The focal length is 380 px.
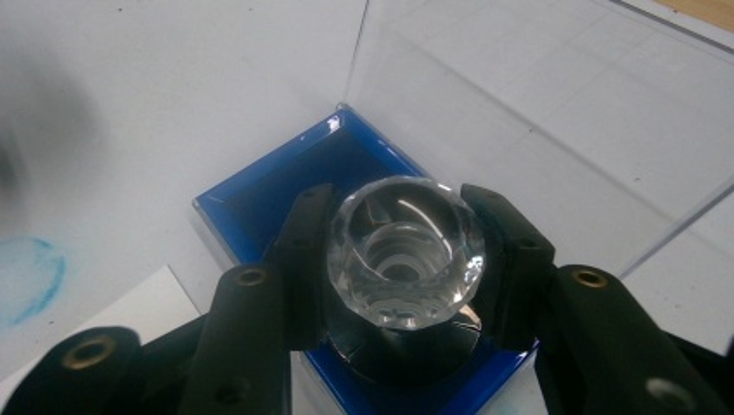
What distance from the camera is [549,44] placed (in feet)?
0.759

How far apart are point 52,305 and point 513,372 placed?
183 mm

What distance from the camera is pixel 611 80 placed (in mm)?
212

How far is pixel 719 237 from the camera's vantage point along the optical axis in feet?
0.523

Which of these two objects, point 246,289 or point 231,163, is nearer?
point 246,289

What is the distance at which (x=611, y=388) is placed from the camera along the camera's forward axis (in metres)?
0.049

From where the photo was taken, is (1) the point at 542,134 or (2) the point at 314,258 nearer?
(2) the point at 314,258

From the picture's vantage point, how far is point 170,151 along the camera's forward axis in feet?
0.648

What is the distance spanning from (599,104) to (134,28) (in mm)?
299

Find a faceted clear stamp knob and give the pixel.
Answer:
(405, 251)

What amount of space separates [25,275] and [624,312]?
21.8 centimetres

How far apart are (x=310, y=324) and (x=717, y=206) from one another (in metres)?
0.193

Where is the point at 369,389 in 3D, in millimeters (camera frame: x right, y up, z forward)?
(1, -58, 120)

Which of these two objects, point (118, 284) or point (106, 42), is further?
point (106, 42)

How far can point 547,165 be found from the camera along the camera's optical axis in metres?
0.184

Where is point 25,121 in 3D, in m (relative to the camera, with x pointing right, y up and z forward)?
(-0.195, 0.050, 0.213)

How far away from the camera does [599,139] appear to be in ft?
0.625

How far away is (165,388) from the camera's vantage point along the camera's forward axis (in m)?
0.062
